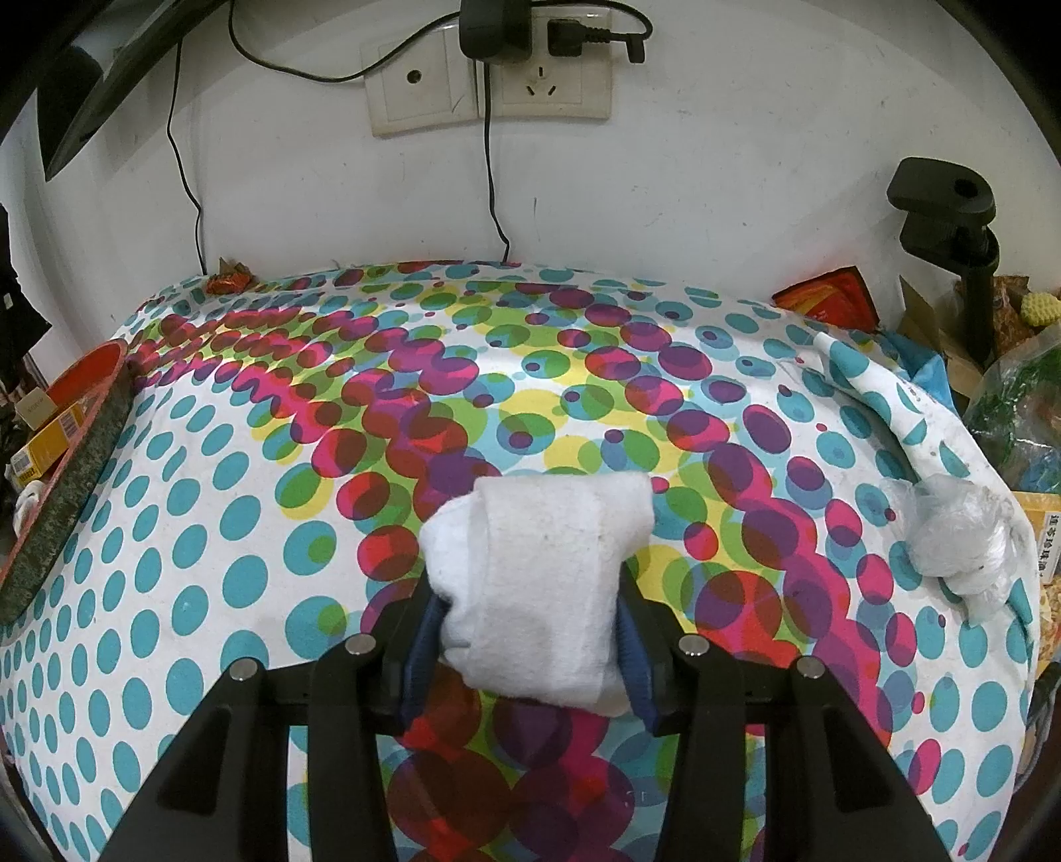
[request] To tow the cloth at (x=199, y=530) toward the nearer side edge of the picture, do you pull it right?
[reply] No
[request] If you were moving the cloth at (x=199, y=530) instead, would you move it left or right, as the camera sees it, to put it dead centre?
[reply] Right
